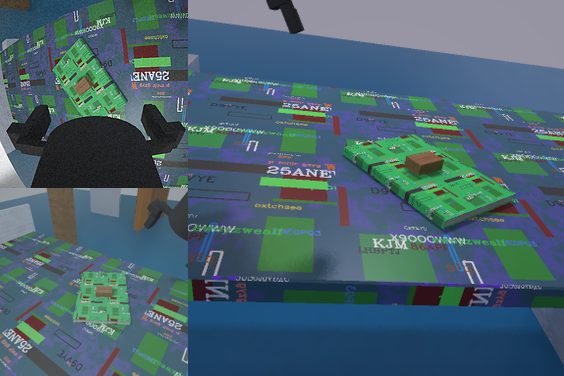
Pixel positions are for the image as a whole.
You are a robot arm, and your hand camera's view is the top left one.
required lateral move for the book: left
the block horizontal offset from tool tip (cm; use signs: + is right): -3
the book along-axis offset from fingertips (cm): 22
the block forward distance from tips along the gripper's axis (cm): 20
